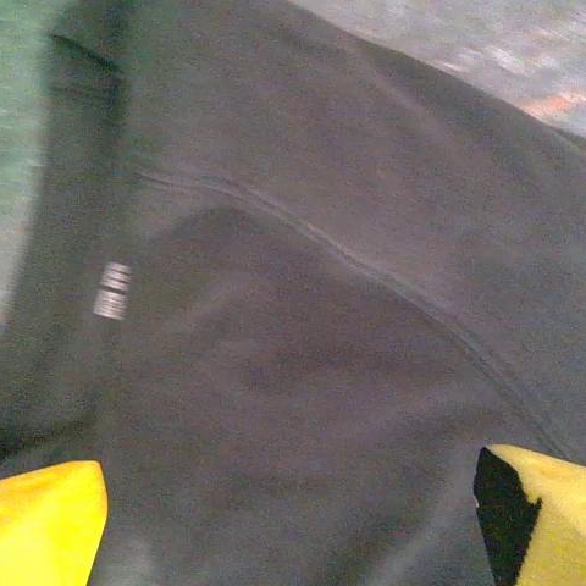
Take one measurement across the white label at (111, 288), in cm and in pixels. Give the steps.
True span ~ 2.2 cm
Endpoints: (107, 317), (116, 263)
Apparent span = sqrt((116 - 107)**2 + (317 - 263)**2) = 55 px
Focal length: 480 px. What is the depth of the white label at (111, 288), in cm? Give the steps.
Depth = focal length * true span / apparent span = 480 * 2.2 / 55 = 19.2 cm
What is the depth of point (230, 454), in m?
0.20
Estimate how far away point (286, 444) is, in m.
0.20
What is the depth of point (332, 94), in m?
0.19
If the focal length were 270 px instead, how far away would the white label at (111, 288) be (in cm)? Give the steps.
Depth = focal length * true span / apparent span = 270 * 2.2 / 55 = 10.8 cm
